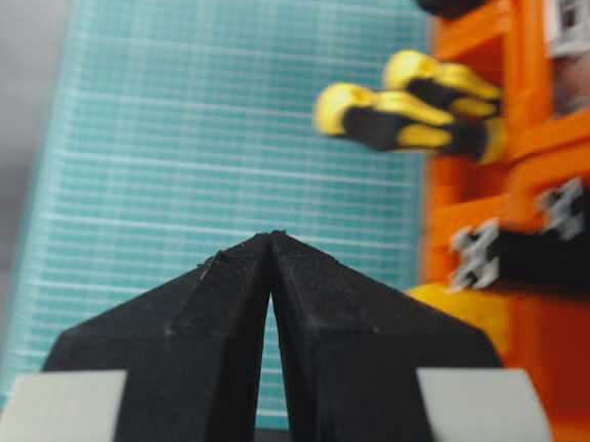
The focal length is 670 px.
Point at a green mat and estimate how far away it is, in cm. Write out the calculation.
Location: (221, 126)
Endpoints: (34, 182), (420, 193)
Size in the image = √((420 − 34)² + (193 − 182)²) = 386 px
Actual size ≈ 28.5 cm
Distance = focal length × actual size ÷ size in the image = 670 × 28.5 ÷ 386 = 49.5 cm
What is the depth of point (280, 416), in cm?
45.8
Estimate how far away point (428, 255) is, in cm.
33.3
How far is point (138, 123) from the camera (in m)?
0.488
